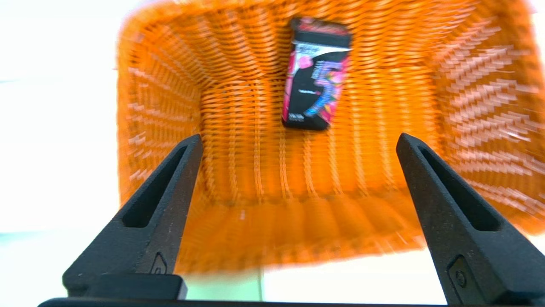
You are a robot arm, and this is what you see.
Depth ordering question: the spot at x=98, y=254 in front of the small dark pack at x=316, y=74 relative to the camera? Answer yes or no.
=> yes
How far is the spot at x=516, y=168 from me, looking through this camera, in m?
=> About 0.192 m from the camera.
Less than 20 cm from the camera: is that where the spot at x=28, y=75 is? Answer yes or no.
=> no
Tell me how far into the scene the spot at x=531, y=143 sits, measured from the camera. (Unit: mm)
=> About 184 mm from the camera.
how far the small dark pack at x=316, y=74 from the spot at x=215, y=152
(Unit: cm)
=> About 12.2 cm, straight-line.
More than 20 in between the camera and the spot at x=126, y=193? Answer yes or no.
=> no
